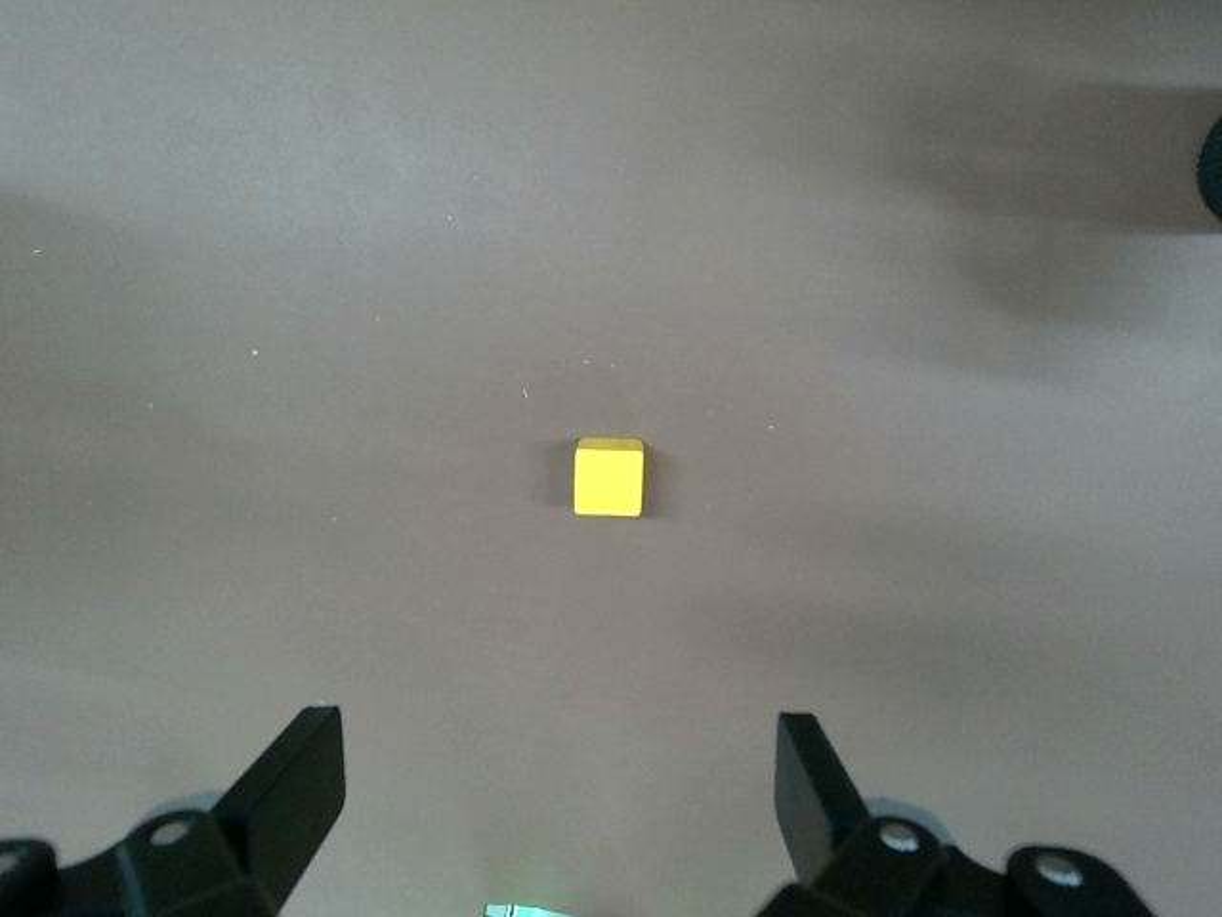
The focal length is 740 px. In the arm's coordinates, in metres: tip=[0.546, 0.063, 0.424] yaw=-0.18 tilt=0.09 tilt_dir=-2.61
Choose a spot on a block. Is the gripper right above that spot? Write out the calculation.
Block: pixel (608, 467)
Spot straight below the gripper: (632, 451)
Gap right in the picture: about -0.017 m
Gap up in the picture: about -0.010 m
Picture right, in the arm's axes = (cos(yaw), sin(yaw)) = (cos(-0.18), sin(-0.18)) = (0.984, -0.179)
Picture up, in the arm's axes = (-sin(yaw), cos(yaw)) = (0.179, 0.984)
Move = gap right * picture right + gap up * picture up = -0.017 * (0.984, -0.179) + (-0.010) * (0.179, 0.984) = (-0.019, -0.007) m
Target = tip + move = (0.546, 0.063) + (-0.019, -0.007) = (0.527, 0.056) m
Length of the move = sqrt((-0.019)^2 + (-0.007)^2) = 0.02025 m
Lined up (within 0.02 m)? 0.02025 >= 0.02, so no
